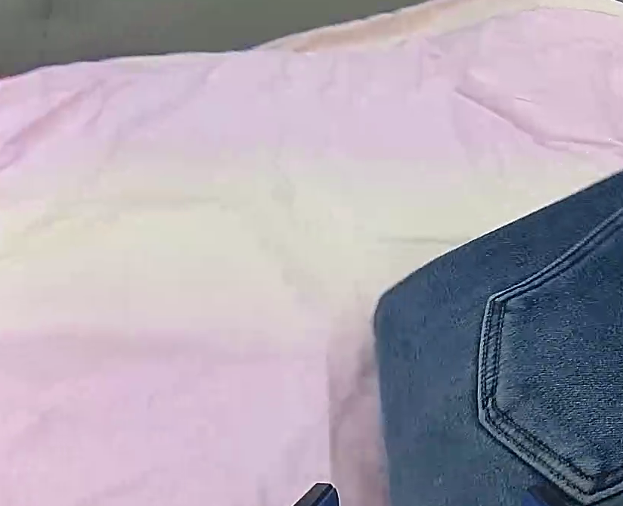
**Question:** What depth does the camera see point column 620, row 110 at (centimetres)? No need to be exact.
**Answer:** 62 centimetres.

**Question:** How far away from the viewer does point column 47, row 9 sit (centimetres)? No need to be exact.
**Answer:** 90 centimetres.

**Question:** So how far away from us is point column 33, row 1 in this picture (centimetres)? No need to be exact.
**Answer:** 89 centimetres.

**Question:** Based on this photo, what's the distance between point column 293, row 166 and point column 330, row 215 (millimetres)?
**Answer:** 85 millimetres.

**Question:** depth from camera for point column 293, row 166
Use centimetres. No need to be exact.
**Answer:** 50 centimetres.

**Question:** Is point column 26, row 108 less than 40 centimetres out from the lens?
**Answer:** No.

